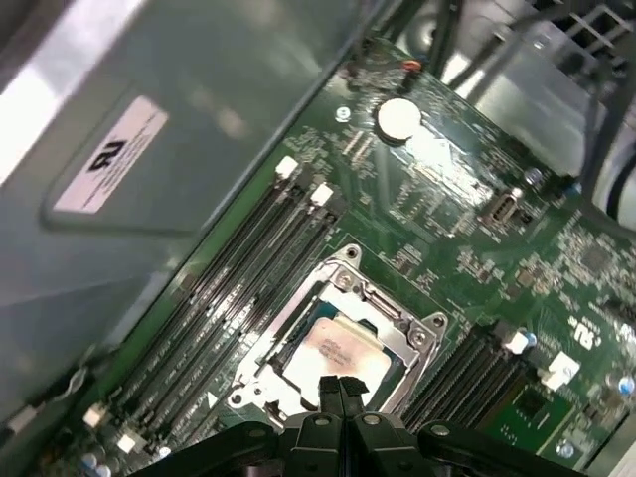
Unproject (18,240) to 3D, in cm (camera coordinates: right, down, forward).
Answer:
(-6.1, 0.0, 7.9)

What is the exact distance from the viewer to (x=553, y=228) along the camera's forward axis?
19.9 centimetres

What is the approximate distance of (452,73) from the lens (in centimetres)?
21.3

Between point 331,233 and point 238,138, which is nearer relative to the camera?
point 238,138

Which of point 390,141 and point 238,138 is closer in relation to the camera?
point 238,138

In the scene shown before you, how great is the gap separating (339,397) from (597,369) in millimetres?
151

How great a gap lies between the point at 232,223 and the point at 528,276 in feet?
0.496

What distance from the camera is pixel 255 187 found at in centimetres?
19.7

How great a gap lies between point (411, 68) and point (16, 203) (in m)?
0.162

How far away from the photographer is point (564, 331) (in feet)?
0.656

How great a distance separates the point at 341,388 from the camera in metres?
0.144

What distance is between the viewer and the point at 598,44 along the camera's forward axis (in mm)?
197

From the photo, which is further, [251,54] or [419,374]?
[419,374]

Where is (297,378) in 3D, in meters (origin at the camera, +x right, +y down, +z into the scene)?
(-0.009, 0.066, 0.191)

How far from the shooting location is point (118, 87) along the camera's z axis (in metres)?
0.075

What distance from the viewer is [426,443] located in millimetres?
107

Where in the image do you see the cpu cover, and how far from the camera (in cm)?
(397, 322), 19.6 cm

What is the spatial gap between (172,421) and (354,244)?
0.128 meters

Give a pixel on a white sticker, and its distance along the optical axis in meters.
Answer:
(110, 153), 0.087 meters
